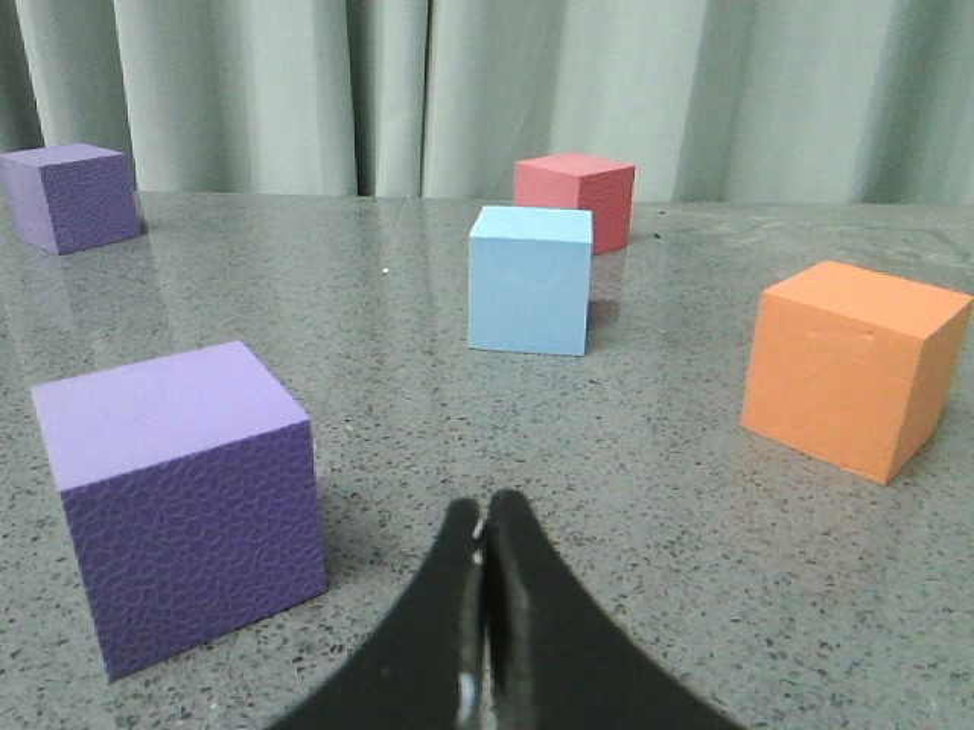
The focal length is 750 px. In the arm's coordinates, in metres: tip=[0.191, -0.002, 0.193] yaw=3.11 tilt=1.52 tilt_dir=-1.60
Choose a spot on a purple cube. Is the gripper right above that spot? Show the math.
Purple cube: pixel (177, 496)
Spot straight below the gripper: below the picture
Gap right in the picture ≈ -0.080 m
Gap up in the picture ≈ 0.063 m
Picture right, in the arm's axes = (cos(yaw), sin(yaw)) = (cos(3.11), sin(3.11)) = (-1.000, 0.032)
Picture up, in the arm's axes = (-sin(yaw), cos(yaw)) = (-0.032, -1.000)
Move = gap right × picture right + gap up × picture up = -0.080 × (-1.000, 0.032) + 0.063 × (-0.032, -1.000) = (0.078, -0.066) m
Target = tip + move = (0.191, -0.002) + (0.078, -0.066) = (0.269, -0.068) m
Length of the move = √(0.078² + (-0.066)²) = 0.102 m
Lined up (within 0.02 m)? 0.102 ≥ 0.02, so no
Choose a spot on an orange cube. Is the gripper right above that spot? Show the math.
Orange cube: pixel (856, 367)
Spot straight below the gripper: below the picture
Gap right in the picture ≈ 0.132 m
Gap up in the picture ≈ 0.158 m
Picture right, in the arm's axes = (cos(yaw), sin(yaw)) = (cos(3.11), sin(3.11)) = (-1.000, 0.032)
Picture up, in the arm's axes = (-sin(yaw), cos(yaw)) = (-0.032, -1.000)
Move = gap right × picture right + gap up × picture up = 0.132 × (-1.000, 0.032) + 0.158 × (-0.032, -1.000) = (-0.137, -0.154) m
Target = tip + move = (0.191, -0.002) + (-0.137, -0.154) = (0.054, -0.156) m
Length of the move = √((-0.137)² + (-0.154)²) = 0.206 m
Lined up (within 0.02 m)? 0.206 ≥ 0.02, so no
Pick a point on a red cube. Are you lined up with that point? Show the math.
Red cube: pixel (574, 196)
Spot straight below the gripper: below the picture
Gap right in the picture ≈ 0.055 m
Gap up in the picture ≈ 0.408 m
Picture right, in the arm's axes = (cos(yaw), sin(yaw)) = (cos(3.11), sin(3.11)) = (-1.000, 0.032)
Picture up, in the arm's axes = (-sin(yaw), cos(yaw)) = (-0.032, -1.000)
Move = gap right × picture right + gap up × picture up = 0.055 × (-1.000, 0.032) + 0.408 × (-0.032, -1.000) = (-0.068, -0.406) m
Target = tip + move = (0.191, -0.002) + (-0.068, -0.406) = (0.123, -0.408) m
Length of the move = √((-0.068)² + (-0.406)²) = 0.412 m
Lined up (within 0.02 m)? 0.412 ≥ 0.02, so no
